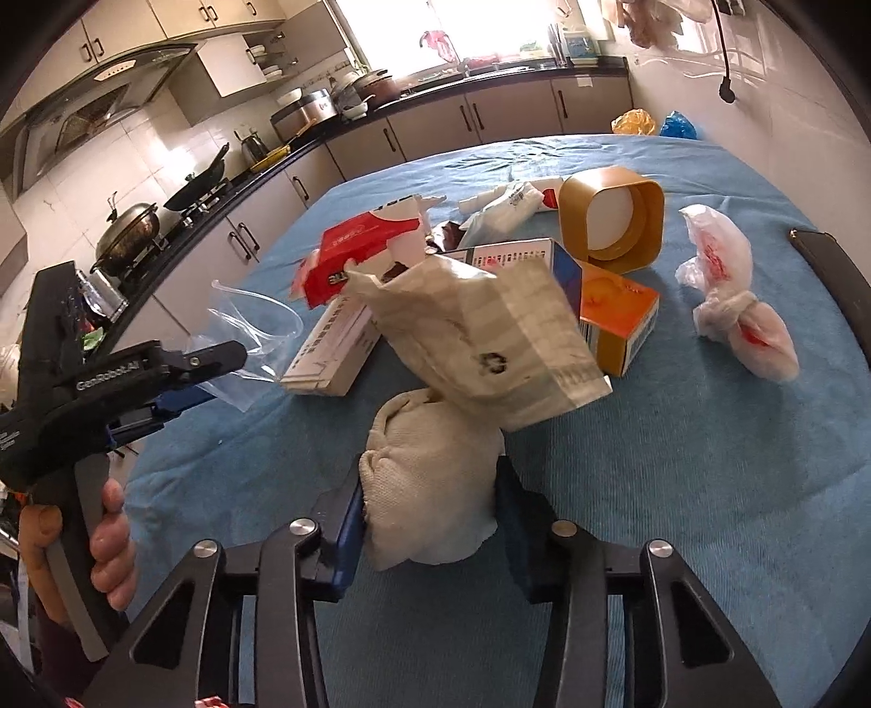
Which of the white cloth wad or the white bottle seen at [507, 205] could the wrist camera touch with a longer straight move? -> The white bottle.
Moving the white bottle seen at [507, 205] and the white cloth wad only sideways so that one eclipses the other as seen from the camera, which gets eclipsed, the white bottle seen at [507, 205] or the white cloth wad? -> The white bottle.
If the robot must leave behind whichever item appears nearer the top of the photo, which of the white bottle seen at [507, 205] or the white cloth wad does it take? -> The white cloth wad.
